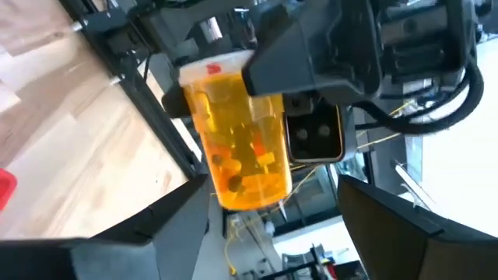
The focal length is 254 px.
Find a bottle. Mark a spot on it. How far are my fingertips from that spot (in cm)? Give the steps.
Where the fingertips would meet: at (278, 183), depth ~ 10.9 cm
Bottle: at (242, 148), depth ~ 11.4 cm
Forward = object depth - fingertip depth = 11.4 - 10.9 = 0.5 cm
Right of the fingertips ~ -1.6 cm
Down from the fingertips ~ -1.5 cm
Total distance = sqrt(forward**2 + right**2 + down**2) = sqrt(0.5**2 + (-1.6)**2 + (-1.5)**2) = 2.2 cm
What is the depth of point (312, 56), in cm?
11.4
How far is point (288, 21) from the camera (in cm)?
10.8
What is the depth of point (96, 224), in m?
0.340
